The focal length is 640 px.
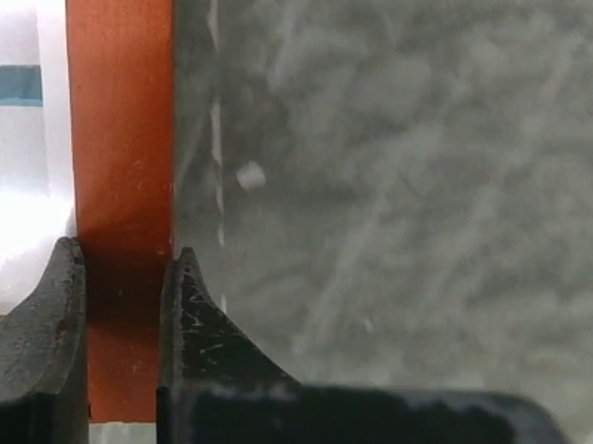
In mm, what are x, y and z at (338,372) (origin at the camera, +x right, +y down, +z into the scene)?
(12, 46, 205)

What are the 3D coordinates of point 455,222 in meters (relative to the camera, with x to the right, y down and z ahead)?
(0.043, 0.000, 0.191)

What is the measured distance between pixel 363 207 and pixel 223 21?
0.06 meters

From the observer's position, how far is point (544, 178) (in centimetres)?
19.0

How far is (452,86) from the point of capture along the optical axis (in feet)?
0.57

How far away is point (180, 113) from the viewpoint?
0.527 feet

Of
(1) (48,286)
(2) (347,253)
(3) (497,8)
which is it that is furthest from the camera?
(2) (347,253)

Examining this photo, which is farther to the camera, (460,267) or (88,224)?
(460,267)

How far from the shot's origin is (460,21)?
0.17 metres

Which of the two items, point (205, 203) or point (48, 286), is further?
point (205, 203)

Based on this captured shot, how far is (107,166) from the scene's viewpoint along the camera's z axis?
0.12 m

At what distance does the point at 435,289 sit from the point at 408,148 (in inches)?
1.78

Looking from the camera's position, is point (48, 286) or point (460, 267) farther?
point (460, 267)

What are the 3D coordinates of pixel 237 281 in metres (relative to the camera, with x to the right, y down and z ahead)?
(-0.017, 0.017, 0.185)

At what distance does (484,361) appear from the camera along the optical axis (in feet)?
0.70

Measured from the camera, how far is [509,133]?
182 mm

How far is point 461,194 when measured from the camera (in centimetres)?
18.7

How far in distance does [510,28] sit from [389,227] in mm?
59

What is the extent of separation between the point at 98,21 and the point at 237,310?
0.340 ft

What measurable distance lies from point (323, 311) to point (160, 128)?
0.311 feet

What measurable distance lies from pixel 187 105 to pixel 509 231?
98 mm

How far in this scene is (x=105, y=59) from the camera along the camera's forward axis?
0.11m

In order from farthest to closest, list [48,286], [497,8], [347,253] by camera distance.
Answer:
[347,253] → [497,8] → [48,286]
